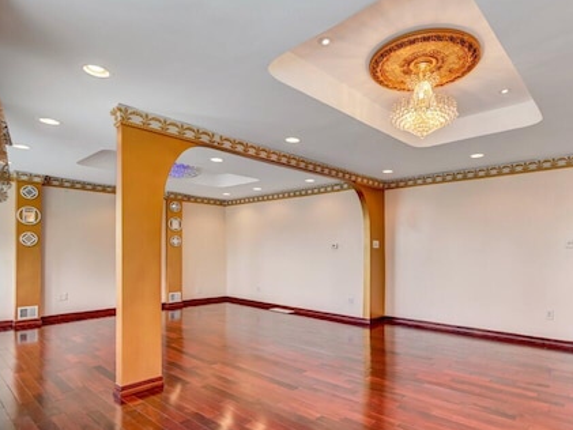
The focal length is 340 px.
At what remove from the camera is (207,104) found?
317 cm

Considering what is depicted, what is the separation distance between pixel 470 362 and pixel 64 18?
4.73m

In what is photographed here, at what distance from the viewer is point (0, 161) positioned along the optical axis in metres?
2.22

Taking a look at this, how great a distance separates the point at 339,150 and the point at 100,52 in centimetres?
272

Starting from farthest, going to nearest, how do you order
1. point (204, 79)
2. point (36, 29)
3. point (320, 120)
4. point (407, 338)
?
point (407, 338) → point (320, 120) → point (204, 79) → point (36, 29)

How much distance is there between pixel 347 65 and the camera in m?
2.87

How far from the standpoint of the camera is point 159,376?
3.40m

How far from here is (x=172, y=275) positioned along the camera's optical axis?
8.08 metres

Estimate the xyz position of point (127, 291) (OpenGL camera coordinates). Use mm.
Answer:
(-1409, -716, -3256)

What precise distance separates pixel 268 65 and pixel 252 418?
267cm

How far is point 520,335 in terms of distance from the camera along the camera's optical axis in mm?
4530

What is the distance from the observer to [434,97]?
9.01 ft

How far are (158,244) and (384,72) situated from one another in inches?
101

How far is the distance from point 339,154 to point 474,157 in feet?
6.11

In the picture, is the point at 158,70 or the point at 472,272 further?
the point at 472,272

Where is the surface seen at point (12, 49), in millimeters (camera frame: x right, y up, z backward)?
(-1693, 1023, -2496)

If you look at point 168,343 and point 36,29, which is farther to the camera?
point 168,343

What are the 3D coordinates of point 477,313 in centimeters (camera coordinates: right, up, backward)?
(305, -157, -500)

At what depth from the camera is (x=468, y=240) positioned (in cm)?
522

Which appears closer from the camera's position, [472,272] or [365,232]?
[472,272]

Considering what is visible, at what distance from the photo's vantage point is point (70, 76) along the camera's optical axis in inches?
112

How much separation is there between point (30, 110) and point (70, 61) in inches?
52.4

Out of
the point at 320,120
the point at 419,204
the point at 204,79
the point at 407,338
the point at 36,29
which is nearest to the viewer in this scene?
the point at 36,29
